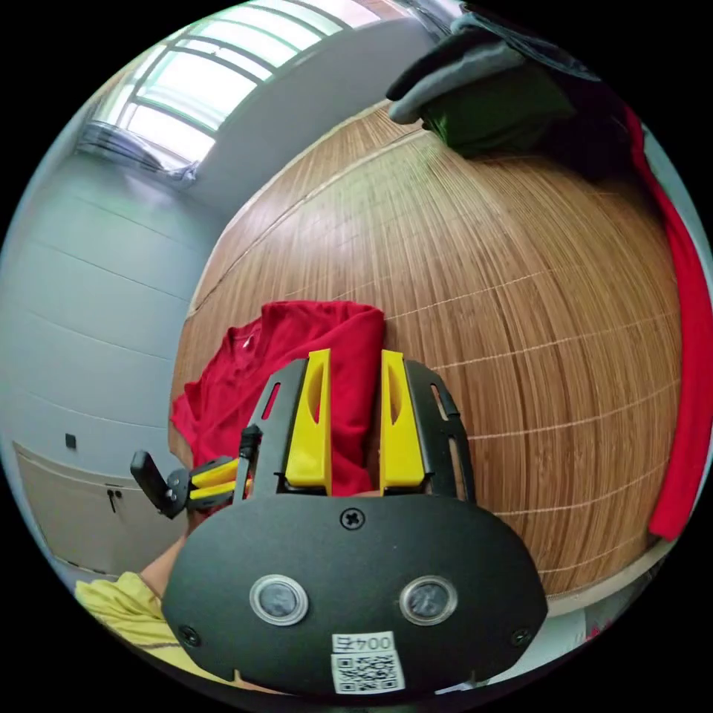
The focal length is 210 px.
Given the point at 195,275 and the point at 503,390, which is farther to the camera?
the point at 195,275

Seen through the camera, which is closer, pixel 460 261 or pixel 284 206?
pixel 460 261

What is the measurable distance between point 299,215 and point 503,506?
0.641 meters

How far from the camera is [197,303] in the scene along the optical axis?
87.7cm

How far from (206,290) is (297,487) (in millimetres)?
1131

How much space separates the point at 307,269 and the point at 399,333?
0.763ft

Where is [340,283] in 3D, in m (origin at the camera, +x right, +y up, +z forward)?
(-0.026, 0.114, 0.284)

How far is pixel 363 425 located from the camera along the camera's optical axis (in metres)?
0.192

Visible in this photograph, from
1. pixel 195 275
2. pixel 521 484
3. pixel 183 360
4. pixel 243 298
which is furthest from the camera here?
pixel 195 275

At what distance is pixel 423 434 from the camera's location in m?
0.073

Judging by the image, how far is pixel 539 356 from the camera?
0.416 ft

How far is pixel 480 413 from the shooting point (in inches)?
5.84

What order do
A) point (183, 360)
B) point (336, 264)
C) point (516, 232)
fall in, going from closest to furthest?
point (516, 232) → point (336, 264) → point (183, 360)

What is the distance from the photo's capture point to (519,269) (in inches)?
5.77

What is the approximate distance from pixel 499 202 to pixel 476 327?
0.167m

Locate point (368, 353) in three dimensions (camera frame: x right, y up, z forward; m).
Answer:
(0.009, 0.009, 0.204)

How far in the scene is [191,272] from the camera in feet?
4.446

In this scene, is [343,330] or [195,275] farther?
[195,275]

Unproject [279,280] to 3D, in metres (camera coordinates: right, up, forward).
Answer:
(-0.163, 0.170, 0.391)

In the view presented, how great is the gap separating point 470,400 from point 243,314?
1.651ft

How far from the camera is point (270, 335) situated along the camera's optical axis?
332 millimetres

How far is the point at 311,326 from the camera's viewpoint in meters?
0.278

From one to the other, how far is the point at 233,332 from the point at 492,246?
20.09 inches
